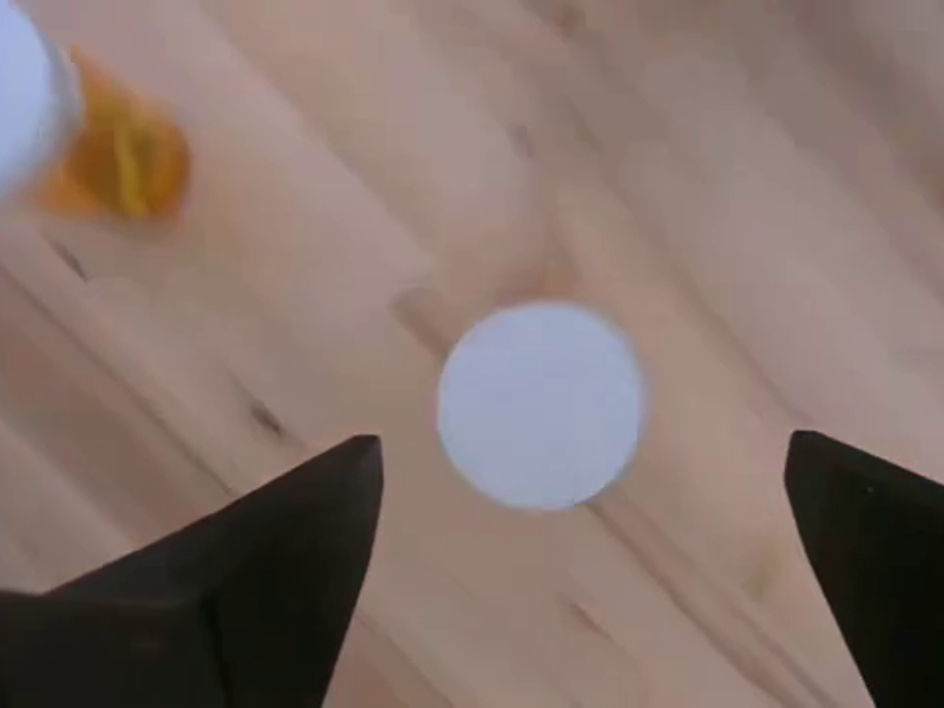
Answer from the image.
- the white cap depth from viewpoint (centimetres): 13.7
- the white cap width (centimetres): 4.5
